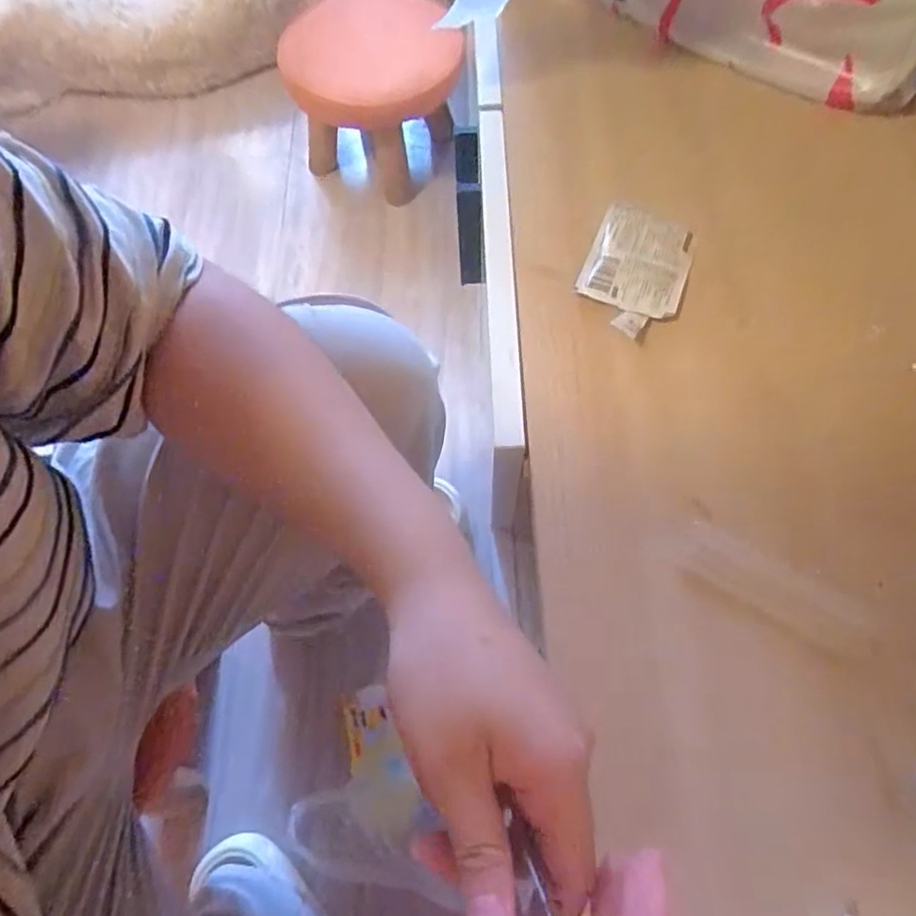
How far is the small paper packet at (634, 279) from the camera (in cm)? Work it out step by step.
Opposite edges: (660, 219), (614, 327)
Physical size ≈ 7.7 cm
Apparent size = sqrt((660 - 614)^2 + (327 - 219)^2) = 117 px
Focal length ≈ 600 px
Depth = focal length * physical size / apparent size = 600 * 7.7 / 117 = 39.5 cm
